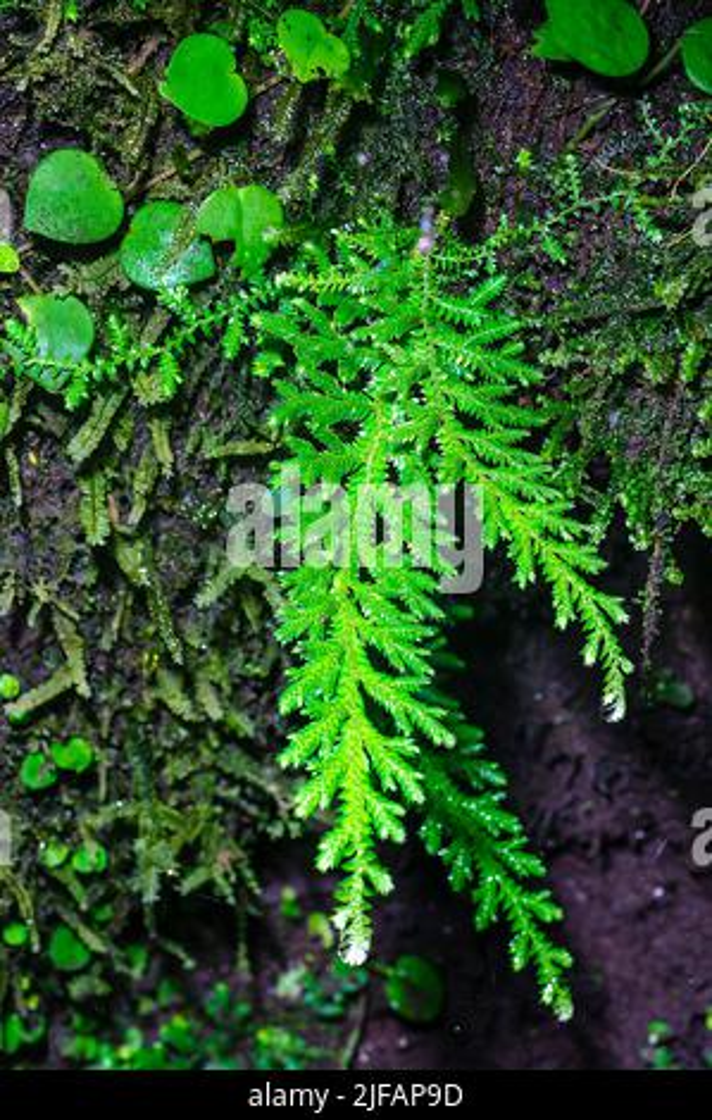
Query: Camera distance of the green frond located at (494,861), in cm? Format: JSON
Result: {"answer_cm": 23.1}
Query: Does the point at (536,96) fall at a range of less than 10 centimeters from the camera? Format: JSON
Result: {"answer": false}
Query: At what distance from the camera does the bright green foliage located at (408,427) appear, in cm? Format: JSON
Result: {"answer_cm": 20.2}
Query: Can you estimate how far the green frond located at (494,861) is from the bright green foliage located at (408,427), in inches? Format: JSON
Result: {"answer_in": 2.7}
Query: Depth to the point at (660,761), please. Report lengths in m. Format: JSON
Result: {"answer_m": 0.300}
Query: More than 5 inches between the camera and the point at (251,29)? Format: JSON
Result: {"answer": true}
